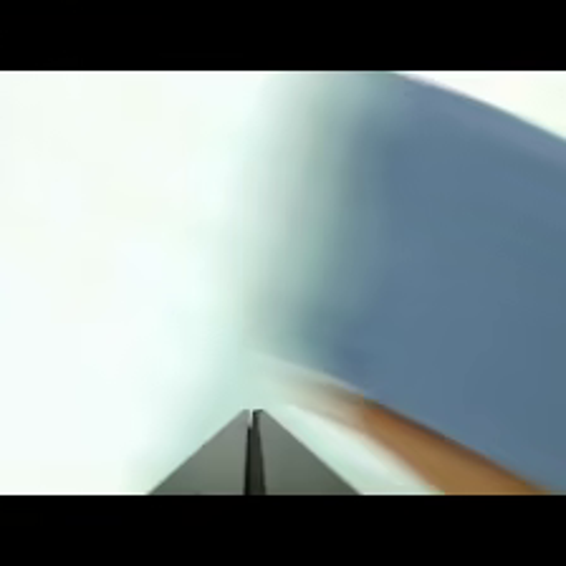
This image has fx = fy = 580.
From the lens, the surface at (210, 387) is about 49.1 cm away.
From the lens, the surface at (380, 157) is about 40.0 cm away.
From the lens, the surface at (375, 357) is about 42.3 cm away.
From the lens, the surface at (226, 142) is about 45.0 cm away.
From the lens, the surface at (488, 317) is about 38.5 cm away.
